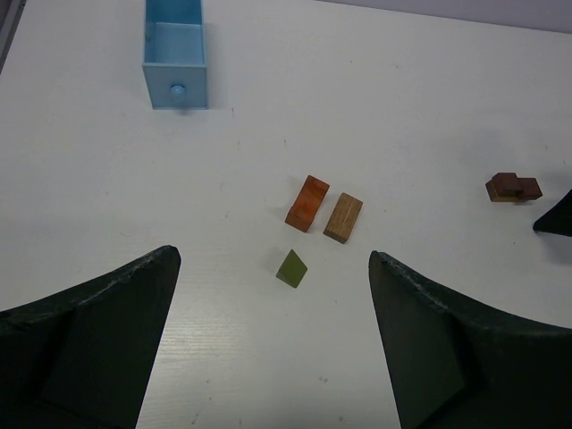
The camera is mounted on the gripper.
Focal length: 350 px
**Question:** In this image, is the tan-brown rectangle narrower than 4.7 centimetres? Answer yes or no.
**Answer:** yes

**Question:** How far from the camera would you say the tan-brown rectangle is? Spell it out.
**Answer:** forty-three centimetres

**Question:** how far away is the tan-brown rectangle at (342,216) from the orange-red arch at (307,204)
Spell it out.
**Answer:** five centimetres

**Question:** From the camera, how far is the light blue rectangular box? Spell it out.
**Answer:** fifty-one centimetres

